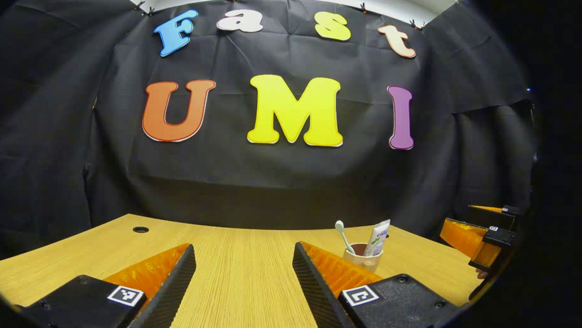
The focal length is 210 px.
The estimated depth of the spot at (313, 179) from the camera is 643 mm.
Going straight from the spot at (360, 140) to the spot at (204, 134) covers 521 mm.
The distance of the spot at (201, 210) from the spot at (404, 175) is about 747 mm.
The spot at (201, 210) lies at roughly 600 mm from the camera.
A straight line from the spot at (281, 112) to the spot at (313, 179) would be 264 mm long.
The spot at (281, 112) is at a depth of 633 mm.
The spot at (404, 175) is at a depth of 689 mm.
